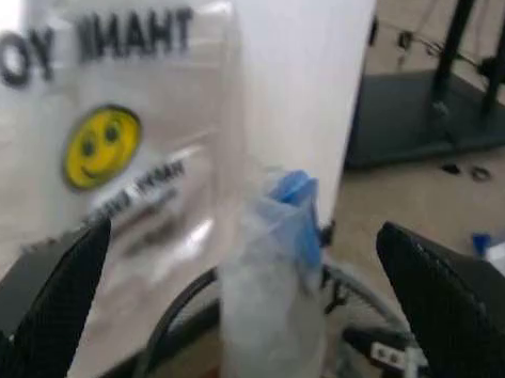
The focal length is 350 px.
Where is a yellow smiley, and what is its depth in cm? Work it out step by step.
Position in the image: (104, 140)
Edge pixels: (73, 129), (126, 164)
Size in pixels = √((126 − 73)² + (164 − 129)²) = 64 px
True size ≈ 7.2 cm
Distance from the camera = focal length × true size / size in pixels = 350 × 7.2 / 64 = 39.4 cm
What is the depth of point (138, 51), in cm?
37.5
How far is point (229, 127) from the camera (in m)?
0.486
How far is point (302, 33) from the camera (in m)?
0.521
